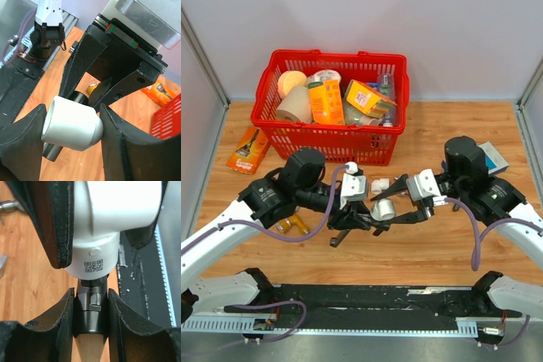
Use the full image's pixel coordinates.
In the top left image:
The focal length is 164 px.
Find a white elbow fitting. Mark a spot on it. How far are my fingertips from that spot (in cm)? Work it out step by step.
Where the fingertips would meet: at (65, 110), depth ~ 14.9 cm
White elbow fitting: at (72, 122), depth ~ 11.3 cm
Ahead = object depth - fingertip depth = 11.3 - 14.9 = -3.6 cm
Right of the fingertips ~ 0.6 cm
Down from the fingertips ~ 0.4 cm
Total distance = sqrt(ahead**2 + right**2 + down**2) = sqrt((-3.6)**2 + 0.6**2 + 0.4**2) = 3.7 cm
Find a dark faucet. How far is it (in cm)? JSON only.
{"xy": [52, 151], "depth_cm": 15.5}
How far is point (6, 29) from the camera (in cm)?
57.1
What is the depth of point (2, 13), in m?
0.601
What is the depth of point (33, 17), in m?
0.654
